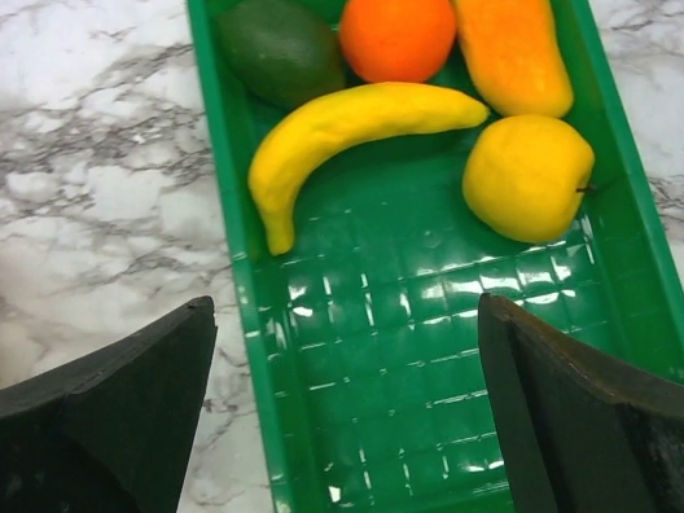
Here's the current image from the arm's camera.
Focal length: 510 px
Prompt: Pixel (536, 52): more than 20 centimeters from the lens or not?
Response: yes

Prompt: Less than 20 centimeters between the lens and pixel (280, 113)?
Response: no

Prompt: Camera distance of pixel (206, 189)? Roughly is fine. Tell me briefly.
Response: Approximately 37 centimeters.

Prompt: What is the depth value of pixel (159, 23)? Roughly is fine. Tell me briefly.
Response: Roughly 39 centimeters from the viewpoint.

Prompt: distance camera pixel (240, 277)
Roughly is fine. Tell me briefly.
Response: Looks like 29 centimeters.

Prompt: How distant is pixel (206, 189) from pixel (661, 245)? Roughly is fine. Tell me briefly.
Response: The distance is about 29 centimeters.

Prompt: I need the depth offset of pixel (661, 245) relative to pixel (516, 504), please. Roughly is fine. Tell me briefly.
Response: Pixel (661, 245) is farther by 16 centimeters.

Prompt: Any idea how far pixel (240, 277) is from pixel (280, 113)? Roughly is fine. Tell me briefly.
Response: It comes to 13 centimeters.

